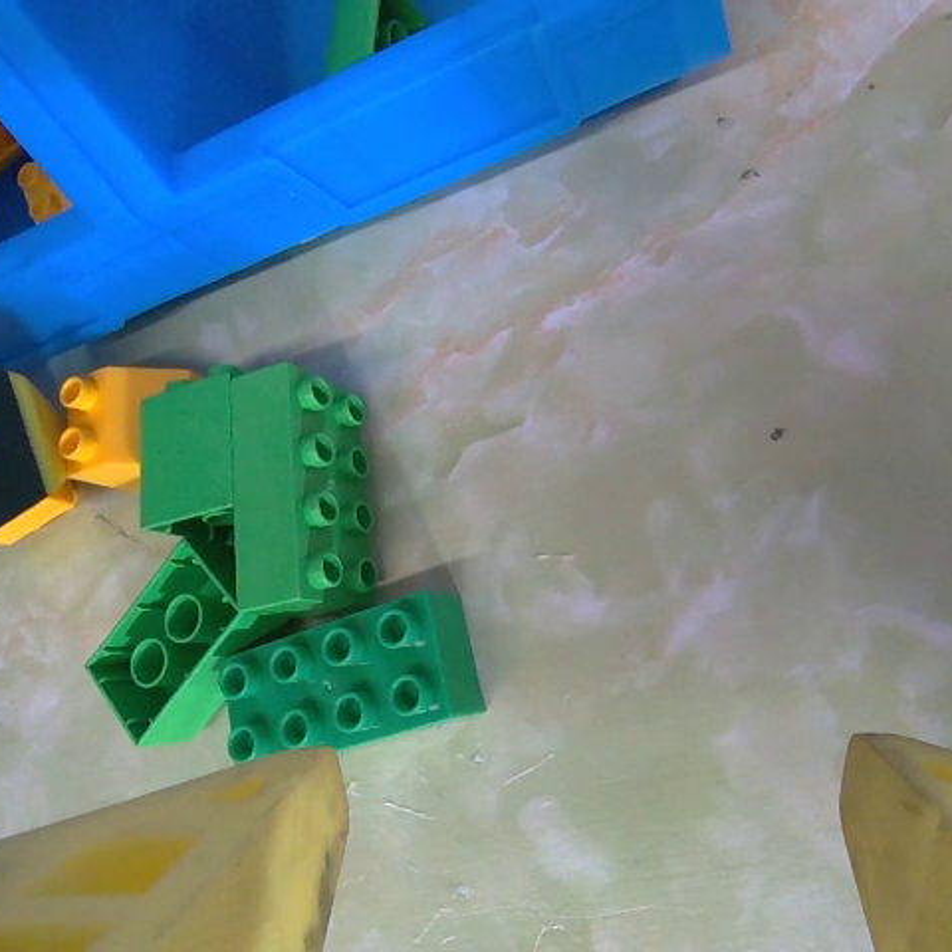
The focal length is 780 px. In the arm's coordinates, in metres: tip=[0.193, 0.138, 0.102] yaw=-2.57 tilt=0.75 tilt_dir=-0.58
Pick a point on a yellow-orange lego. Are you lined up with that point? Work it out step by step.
Yellow-orange lego: at (100, 445)
Where the gripper would land if it went straight down: (734, 722)
Offset right in the image ≈ -0.172 m
Offset up in the image ≈ 0.078 m
Image right, in the arm's axes = (cos(yaw), sin(yaw)) = (cos(-2.57), sin(-2.57)) = (-0.841, -0.541)
Image up, in the arm's axes = (-sin(yaw), cos(yaw)) = (0.541, -0.841)
Move = offset right * image right + offset up * image up = -0.172 * (-0.841, -0.541) + 0.078 * (0.541, -0.841) = (0.187, 0.027) m
New position = tip + move = (0.193, 0.138) + (0.187, 0.027) = (0.380, 0.165) m
Distance to move = sqrt(0.187^2 + 0.027^2) = 0.189 m
Lined up (within 0.02 m)? 0.189 >= 0.02, so no
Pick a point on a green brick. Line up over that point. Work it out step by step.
Green brick: at (389, 669)
Where the gripper would land if it went straight down: (734, 722)
Offset right in the image ≈ -0.080 m
Offset up in the image ≈ 0.013 m
Image right, in the arm's axes = (cos(yaw), sin(yaw)) = (cos(-2.57), sin(-2.57)) = (-0.841, -0.541)
Image up, in the arm's axes = (-sin(yaw), cos(yaw)) = (0.541, -0.841)
Move = offset right * image right + offset up * image up = -0.080 * (-0.841, -0.541) + 0.013 * (0.541, -0.841) = (0.074, 0.032) m
New position = tip + move = (0.193, 0.138) + (0.074, 0.032) = (0.267, 0.170) m
Distance to move = sqrt(0.074^2 + 0.032^2) = 0.081 m
Lined up already (within 0.02 m)? 0.081 >= 0.02, so no
